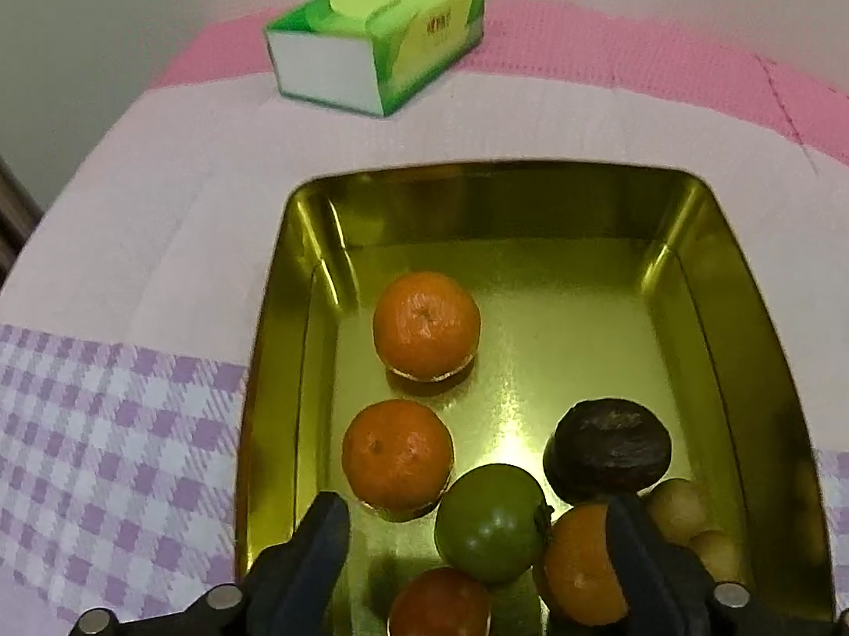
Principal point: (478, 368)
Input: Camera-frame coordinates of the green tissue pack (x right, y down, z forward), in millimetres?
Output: (-66, -187, 222)
